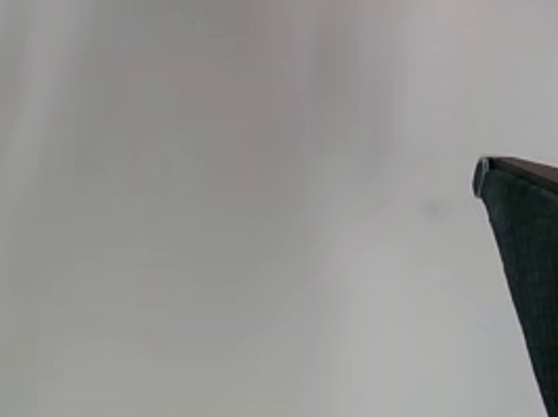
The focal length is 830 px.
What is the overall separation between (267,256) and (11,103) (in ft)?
0.24

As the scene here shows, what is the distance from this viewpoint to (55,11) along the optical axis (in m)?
0.21

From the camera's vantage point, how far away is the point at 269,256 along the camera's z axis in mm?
192

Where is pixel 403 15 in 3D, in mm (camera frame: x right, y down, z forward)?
(33, -51, 222)

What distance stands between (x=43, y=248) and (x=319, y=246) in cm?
6.3

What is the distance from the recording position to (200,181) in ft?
0.65

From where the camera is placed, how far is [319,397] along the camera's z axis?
18.0cm

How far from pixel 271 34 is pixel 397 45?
3.3 centimetres

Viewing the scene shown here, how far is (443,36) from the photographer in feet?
0.72

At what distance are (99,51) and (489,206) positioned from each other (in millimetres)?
129

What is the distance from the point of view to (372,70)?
0.21 meters

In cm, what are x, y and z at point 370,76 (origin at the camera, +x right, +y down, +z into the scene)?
(2.3, -3.4, 21.3)

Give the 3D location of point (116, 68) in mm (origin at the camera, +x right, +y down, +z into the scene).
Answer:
(-41, -36, 206)

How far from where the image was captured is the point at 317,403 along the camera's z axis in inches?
7.04

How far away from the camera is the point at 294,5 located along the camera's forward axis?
21.9 cm

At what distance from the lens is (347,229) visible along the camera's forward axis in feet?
0.65
